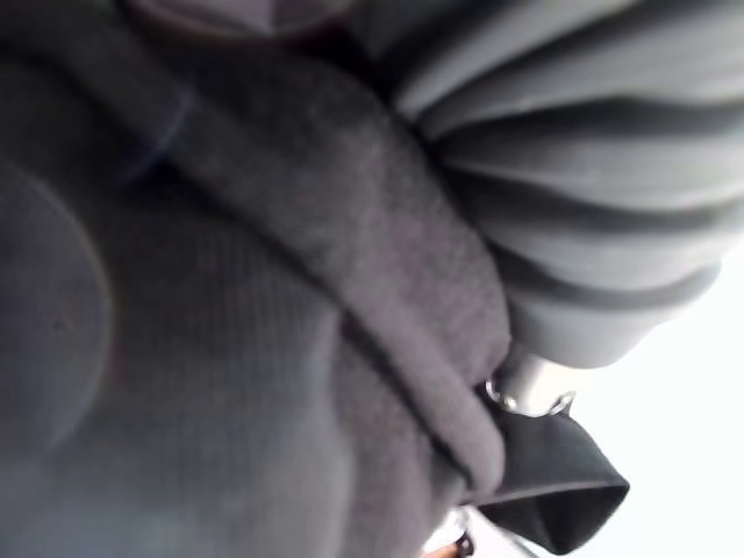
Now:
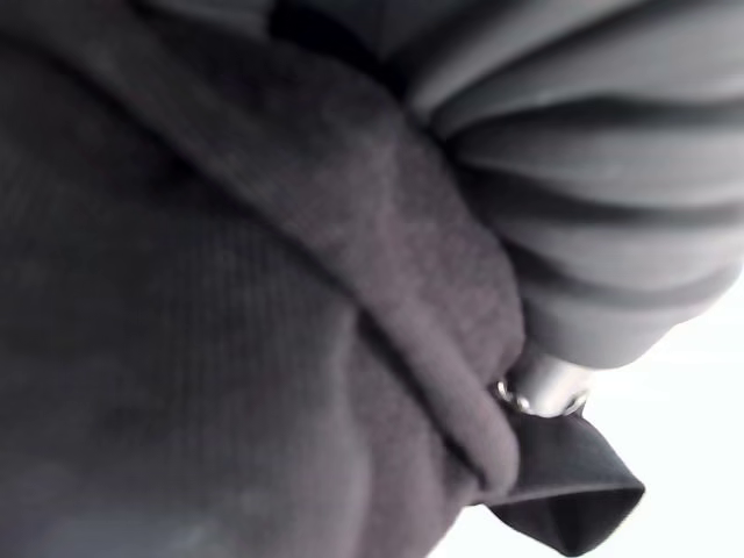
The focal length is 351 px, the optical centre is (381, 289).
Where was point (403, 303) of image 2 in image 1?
moved
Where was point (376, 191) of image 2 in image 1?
moved
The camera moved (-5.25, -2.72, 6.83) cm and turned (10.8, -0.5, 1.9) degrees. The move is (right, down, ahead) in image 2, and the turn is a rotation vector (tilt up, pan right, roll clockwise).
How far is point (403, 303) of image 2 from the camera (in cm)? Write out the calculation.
Match in image 1: it moved, so can't triangulate
Estimated depth ≈ 6.5 cm
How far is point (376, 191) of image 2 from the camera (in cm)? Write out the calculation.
Match in image 1: it moved, so can't triangulate
Estimated depth ≈ 6.9 cm
